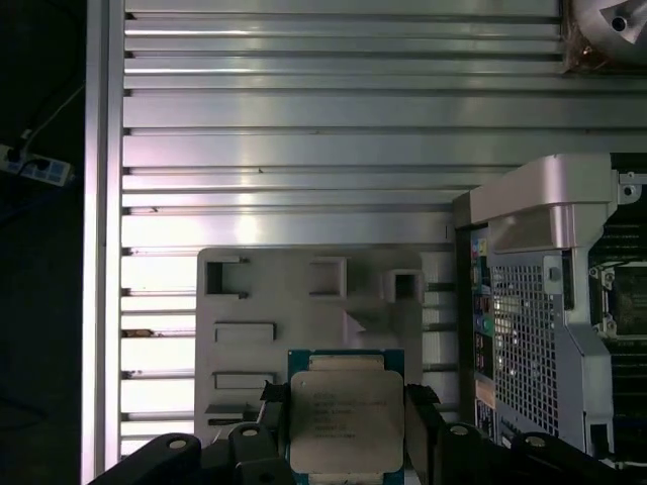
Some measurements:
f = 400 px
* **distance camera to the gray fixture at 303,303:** 15 inches
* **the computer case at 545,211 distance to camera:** 10 inches
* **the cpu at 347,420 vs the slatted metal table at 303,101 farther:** The slatted metal table
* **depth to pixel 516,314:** 12 inches
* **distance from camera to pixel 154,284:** 15 inches
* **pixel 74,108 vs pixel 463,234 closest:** Pixel 463,234
